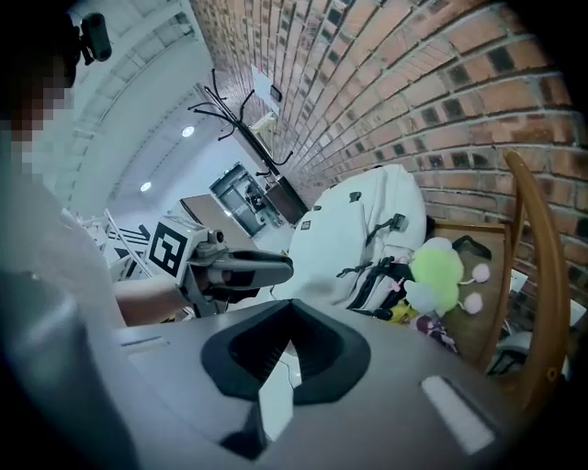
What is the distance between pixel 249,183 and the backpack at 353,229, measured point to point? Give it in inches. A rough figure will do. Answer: 232
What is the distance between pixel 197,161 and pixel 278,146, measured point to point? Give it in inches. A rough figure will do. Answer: 211
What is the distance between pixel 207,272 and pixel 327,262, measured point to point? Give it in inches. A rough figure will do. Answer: 9
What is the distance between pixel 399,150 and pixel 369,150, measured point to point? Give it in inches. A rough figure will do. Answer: 5
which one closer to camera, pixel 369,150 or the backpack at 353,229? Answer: backpack at 353,229
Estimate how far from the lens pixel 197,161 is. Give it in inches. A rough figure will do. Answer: 183
